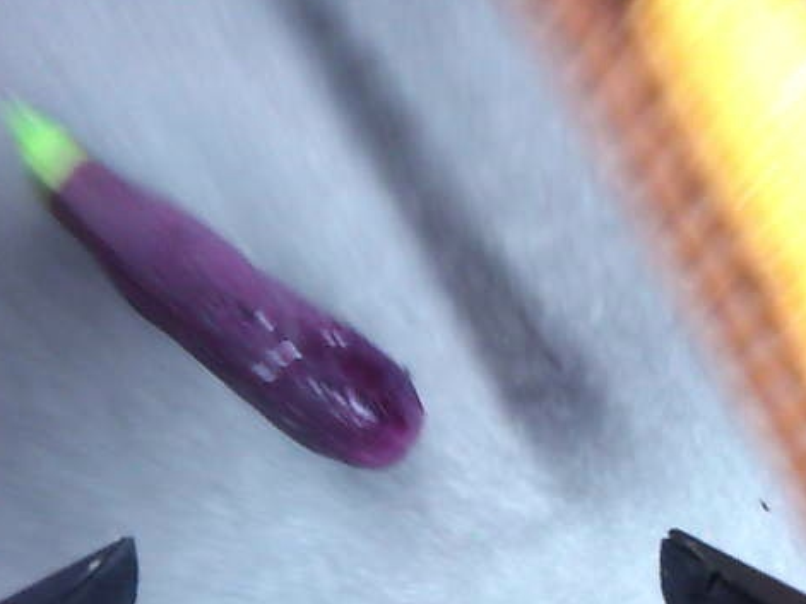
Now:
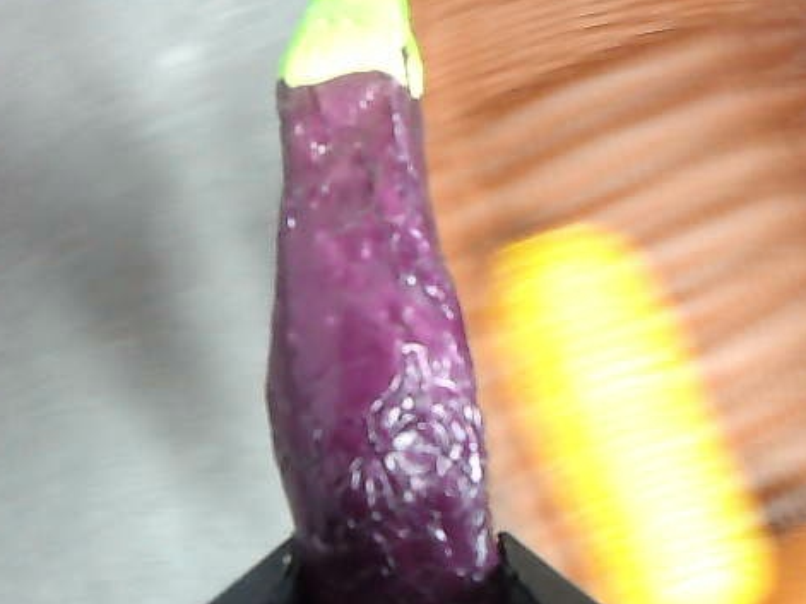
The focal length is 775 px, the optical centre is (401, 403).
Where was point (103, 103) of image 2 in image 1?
out of view
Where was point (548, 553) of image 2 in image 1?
[698, 309]
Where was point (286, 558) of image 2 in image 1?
on the gripper
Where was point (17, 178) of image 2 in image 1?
out of view
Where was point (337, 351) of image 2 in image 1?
moved
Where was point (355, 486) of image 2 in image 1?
moved
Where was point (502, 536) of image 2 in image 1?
on the gripper
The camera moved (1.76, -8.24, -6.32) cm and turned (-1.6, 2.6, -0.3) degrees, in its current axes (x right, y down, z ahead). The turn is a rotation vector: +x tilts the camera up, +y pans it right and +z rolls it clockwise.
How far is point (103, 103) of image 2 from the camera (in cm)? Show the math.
Match in image 1: out of view, so can't triangulate
Estimated depth ≈ 37.8 cm
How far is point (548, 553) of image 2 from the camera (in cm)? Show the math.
Match in image 1: (698, 309)
Lens distortion: small
Without the rotation = (698, 309) rotated by (1.6, -2.6, 0.3) degrees = (660, 290)
Disparity in y = 290 - 553 = -263 px
Pixels from centre = 290 - 403 = -113 px
Depth = (focal length * move down - pixels from centre * move ahead) / disparity = (775 * (-8.24) - (-113) * (-6.32)) / (-263) = (-6386 - 714.16) / (-263) = -7100.16 / (-263) = 27.0 cm
